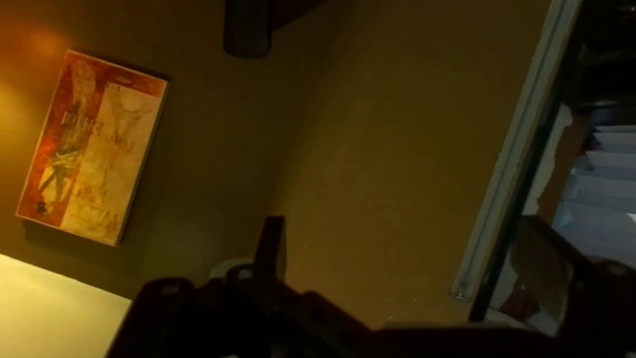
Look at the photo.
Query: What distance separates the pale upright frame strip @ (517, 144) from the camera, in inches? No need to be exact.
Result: Close to 21 in.
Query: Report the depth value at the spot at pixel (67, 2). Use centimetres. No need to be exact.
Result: The depth is 217 cm.
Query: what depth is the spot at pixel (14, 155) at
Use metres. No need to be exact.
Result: Depth: 2.16 m.
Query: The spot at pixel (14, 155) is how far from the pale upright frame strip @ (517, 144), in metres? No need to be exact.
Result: Around 2.42 m.
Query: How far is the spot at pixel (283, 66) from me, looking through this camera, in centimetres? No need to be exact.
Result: Maybe 217 cm.
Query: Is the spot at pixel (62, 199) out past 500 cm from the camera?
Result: no
